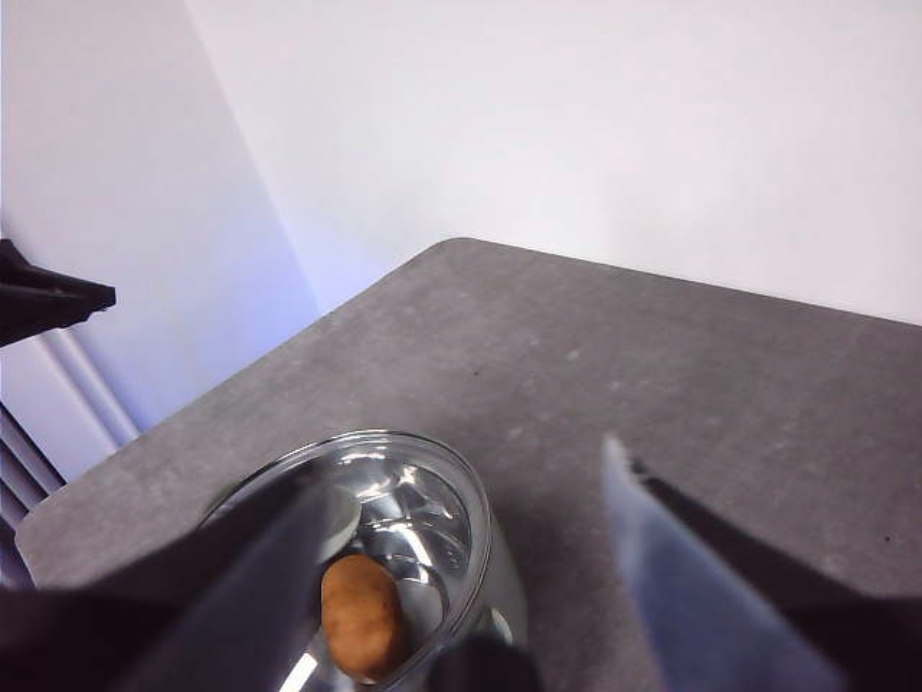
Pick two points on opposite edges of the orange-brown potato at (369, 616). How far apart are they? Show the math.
Actual span: about 5.4 cm
Edge pixels: (321, 627), (400, 610)
Span in pixels = sqrt((400 - 321)^2 + (627 - 610)^2) = 81 px
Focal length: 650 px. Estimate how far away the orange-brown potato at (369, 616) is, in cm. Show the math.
Distance from the camera = focal length * actual span / span in pixels = 650 * 5.4 / 81 = 43.3 cm
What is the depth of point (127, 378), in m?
1.476
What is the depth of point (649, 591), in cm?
10.9
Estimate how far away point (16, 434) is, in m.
1.391
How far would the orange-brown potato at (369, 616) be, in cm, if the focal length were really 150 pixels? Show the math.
Distance from the camera = focal length * actual span / span in pixels = 150 * 5.4 / 81 = 10.0 cm
